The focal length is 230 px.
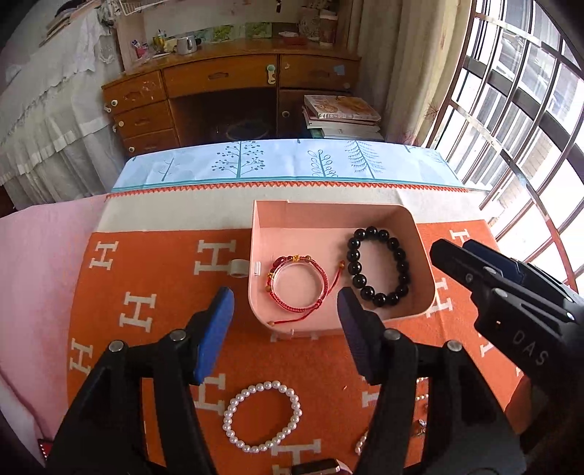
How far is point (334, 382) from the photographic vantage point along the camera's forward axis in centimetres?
16.9

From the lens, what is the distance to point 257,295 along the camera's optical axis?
214 mm

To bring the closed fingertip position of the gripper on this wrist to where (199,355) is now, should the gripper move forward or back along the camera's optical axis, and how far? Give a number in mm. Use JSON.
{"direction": "back", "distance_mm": 63}

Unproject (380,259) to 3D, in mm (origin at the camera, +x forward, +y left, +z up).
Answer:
(241, -108, -35)

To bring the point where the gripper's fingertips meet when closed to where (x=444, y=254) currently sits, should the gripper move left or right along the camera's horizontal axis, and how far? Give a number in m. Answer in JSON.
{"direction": "right", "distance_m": 0.100}

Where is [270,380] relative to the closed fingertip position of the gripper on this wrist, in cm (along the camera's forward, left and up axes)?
(3.9, 1.4, -10.2)

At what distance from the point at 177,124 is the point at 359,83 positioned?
2.837 ft

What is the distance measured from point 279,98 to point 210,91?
30.6cm

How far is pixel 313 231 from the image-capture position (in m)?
0.262

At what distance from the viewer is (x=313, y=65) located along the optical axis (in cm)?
73.2

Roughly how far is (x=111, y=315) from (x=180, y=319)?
9.6 cm

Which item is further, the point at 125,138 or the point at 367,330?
the point at 125,138

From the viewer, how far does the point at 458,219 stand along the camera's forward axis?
285 mm

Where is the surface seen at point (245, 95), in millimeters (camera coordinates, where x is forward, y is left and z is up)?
(1024, 220, 713)

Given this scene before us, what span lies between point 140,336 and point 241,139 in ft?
3.527

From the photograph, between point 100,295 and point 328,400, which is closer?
point 328,400

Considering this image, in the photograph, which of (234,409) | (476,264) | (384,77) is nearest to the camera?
(476,264)

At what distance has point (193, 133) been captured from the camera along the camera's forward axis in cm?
106.7

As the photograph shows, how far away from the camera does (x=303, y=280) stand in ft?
0.745

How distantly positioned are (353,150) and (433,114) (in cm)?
33.2

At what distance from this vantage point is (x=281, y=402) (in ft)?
0.516

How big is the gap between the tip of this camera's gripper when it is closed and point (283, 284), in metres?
0.095

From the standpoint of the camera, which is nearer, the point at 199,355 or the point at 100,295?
the point at 199,355

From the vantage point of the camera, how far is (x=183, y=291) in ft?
0.705

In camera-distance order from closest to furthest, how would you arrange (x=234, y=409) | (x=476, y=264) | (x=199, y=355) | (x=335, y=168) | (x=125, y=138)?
(x=199, y=355)
(x=476, y=264)
(x=234, y=409)
(x=335, y=168)
(x=125, y=138)

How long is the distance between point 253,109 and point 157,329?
4.048 ft

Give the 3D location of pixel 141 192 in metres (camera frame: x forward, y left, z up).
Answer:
(0.294, 0.226, 0.058)
